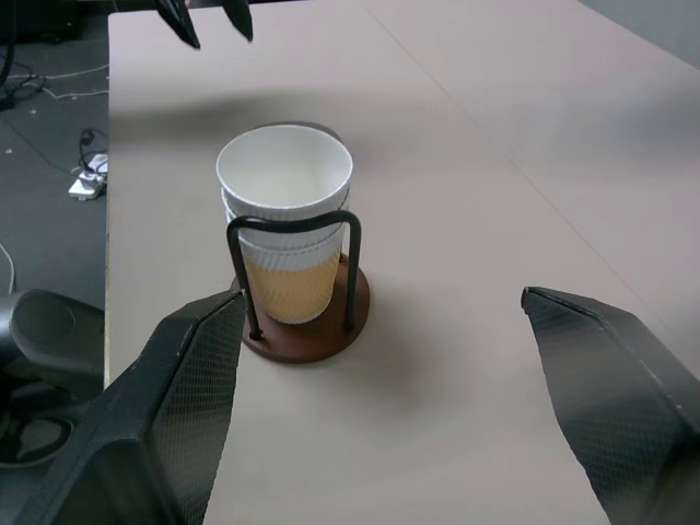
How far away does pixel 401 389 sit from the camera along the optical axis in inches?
10.02

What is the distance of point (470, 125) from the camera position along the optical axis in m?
0.424

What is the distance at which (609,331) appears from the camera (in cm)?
7.3

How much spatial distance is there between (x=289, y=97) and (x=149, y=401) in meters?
0.426

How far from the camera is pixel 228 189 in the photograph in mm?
206

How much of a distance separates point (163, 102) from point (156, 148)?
0.077 metres

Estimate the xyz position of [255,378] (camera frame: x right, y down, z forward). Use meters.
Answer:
(-0.053, 0.069, 0.255)

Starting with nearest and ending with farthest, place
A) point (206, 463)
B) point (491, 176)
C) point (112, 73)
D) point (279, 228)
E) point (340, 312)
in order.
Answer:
1. point (206, 463)
2. point (279, 228)
3. point (340, 312)
4. point (491, 176)
5. point (112, 73)

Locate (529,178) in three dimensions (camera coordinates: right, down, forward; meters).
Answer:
(0.162, -0.073, 0.376)

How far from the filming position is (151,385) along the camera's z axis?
6.3 cm

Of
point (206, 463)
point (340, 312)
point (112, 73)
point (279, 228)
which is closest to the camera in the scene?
point (206, 463)

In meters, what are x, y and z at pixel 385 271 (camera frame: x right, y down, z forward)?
(0.029, 0.007, 0.306)

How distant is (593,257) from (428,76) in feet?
0.905

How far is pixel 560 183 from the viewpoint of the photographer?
373 mm

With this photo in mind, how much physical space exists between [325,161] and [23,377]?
40.1cm

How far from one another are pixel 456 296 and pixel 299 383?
122 mm

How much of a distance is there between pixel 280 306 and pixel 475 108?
0.312 m

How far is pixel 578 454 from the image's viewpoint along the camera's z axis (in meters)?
0.079

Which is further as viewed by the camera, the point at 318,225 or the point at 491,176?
the point at 491,176

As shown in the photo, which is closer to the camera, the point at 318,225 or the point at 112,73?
the point at 318,225

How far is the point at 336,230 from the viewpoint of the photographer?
0.225 m

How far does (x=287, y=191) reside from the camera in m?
0.236

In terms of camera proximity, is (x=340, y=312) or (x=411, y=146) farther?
(x=411, y=146)
